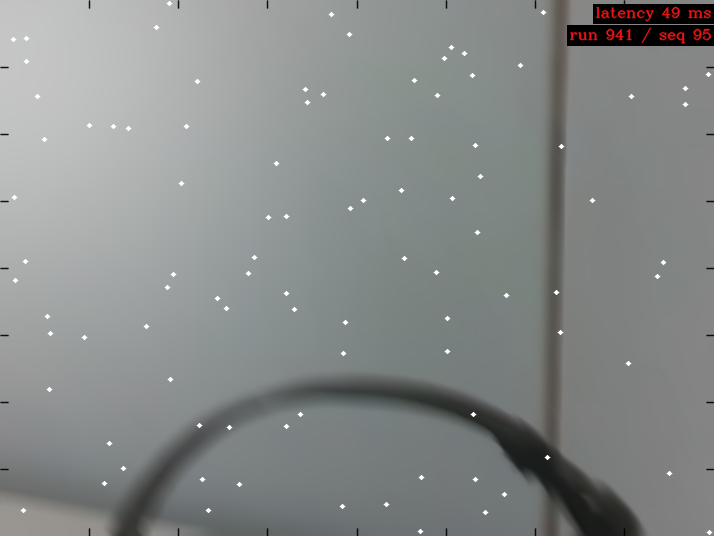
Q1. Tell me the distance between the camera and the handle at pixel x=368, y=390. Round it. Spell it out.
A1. Nineteen inches.

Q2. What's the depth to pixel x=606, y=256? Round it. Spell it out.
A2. Sixteen inches.

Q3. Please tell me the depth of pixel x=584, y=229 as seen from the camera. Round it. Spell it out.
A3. Sixteen inches.

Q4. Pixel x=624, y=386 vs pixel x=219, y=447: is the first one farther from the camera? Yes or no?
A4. No.

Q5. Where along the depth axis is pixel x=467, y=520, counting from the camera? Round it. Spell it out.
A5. Eighteen inches.

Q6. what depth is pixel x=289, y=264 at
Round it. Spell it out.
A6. Nineteen inches.

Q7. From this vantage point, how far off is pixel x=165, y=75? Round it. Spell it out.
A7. Nineteen inches.

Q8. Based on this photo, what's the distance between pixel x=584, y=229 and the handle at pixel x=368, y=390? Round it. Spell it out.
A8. Five inches.

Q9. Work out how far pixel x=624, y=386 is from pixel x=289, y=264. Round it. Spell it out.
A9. Seven inches.

